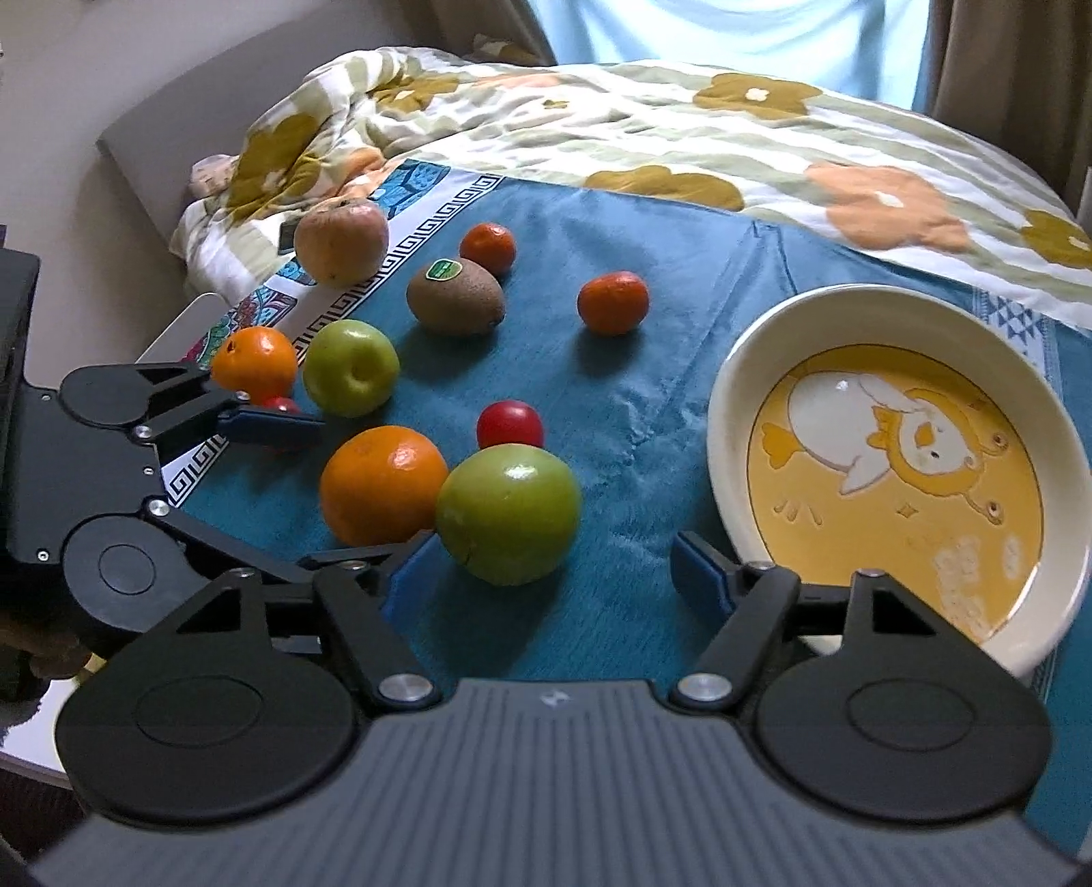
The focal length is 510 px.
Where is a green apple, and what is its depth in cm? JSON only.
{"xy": [508, 522], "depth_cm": 17.5}
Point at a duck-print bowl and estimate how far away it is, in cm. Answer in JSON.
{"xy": [738, 382], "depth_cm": 20.6}
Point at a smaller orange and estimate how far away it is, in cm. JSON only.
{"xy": [252, 364], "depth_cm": 26.1}
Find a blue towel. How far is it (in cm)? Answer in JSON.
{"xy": [648, 224], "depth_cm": 33.8}
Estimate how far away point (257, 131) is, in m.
0.867
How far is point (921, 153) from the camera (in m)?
0.678
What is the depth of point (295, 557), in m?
0.226
